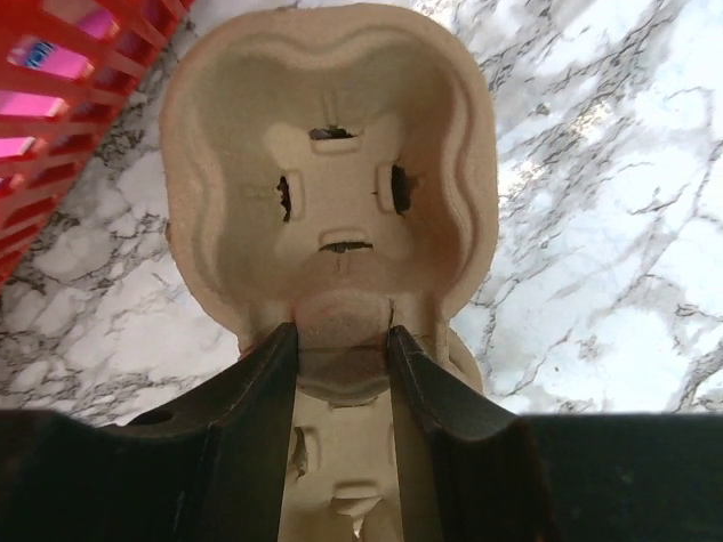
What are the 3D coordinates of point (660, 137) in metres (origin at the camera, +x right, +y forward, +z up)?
(0.157, 0.232, 0.070)

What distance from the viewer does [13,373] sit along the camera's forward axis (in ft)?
0.782

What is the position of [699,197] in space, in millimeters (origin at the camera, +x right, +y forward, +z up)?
(186, 244, 40)

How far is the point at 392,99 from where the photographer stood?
16.4 centimetres

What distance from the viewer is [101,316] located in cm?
23.4

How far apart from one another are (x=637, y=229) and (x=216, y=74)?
22.8 cm

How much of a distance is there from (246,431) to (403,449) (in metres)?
0.039

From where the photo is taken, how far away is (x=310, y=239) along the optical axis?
18.2 cm

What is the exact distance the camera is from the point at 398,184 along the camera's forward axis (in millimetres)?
180

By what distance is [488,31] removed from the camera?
21.1 centimetres

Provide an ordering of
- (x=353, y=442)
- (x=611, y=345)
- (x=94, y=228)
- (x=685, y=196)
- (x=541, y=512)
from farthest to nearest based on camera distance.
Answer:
(x=611, y=345) > (x=685, y=196) > (x=94, y=228) > (x=353, y=442) > (x=541, y=512)

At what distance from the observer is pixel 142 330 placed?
0.781ft

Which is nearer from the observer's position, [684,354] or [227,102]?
[227,102]

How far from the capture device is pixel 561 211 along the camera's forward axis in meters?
0.239

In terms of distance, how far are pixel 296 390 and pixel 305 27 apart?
0.113m

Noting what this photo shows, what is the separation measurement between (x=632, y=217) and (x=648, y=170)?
0.026m

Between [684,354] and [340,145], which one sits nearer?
[340,145]

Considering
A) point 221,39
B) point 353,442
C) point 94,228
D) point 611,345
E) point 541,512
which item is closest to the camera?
point 541,512

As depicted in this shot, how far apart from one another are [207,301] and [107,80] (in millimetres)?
95

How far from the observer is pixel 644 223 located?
245 mm

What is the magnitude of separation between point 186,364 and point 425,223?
0.527 feet

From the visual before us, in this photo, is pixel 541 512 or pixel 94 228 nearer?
pixel 541 512

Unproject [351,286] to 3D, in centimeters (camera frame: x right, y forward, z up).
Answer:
(-0.4, 15.2, -0.5)
